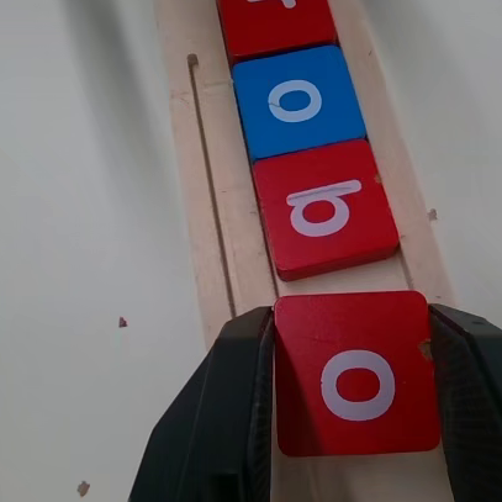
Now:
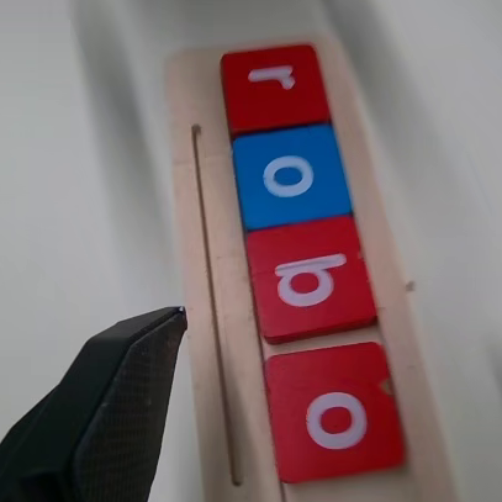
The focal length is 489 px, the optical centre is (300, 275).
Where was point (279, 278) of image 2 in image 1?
[291, 207]
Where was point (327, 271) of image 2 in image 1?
[342, 198]
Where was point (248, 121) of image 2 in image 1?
[248, 45]
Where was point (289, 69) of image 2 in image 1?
out of view
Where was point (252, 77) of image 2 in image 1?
out of view
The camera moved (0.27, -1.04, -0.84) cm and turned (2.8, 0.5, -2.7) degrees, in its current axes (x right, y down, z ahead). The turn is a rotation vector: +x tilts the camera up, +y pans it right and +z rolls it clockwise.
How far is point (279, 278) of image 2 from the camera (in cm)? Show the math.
Match in image 1: (291, 207)
Lens distortion: small
Corrected for the turn = (291, 207) rotated by (-2.8, -0.5, 2.7) degrees = (289, 231)
Parallax in y = 231 − 278 = -47 px
Pixels from centre = 231 − 275 = -44 px
Depth = (focal length × move down − pixels from centre × move ahead) / parallax = (489 × (-1.04) − (-44) × (-0.84)) / (-47) = (-508.56 − 36.96) / (-47) = -545.52 / (-47) = 11.6 cm
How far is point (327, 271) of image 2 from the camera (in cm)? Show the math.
Match in image 1: (342, 198)
Lens distortion: small
Corrected for the turn = (342, 198) rotated by (-2.8, -0.5, 2.7) degrees = (340, 224)
Parallax in y = 224 − 271 = -47 px
Pixels from centre = 224 − 275 = -51 px
Depth = (focal length × move down − pixels from centre × move ahead) / parallax = (489 × (-1.04) − (-51) × (-0.84)) / (-47) = (-508.56 − 42.84) / (-47) = -551.4 / (-47) = 11.7 cm
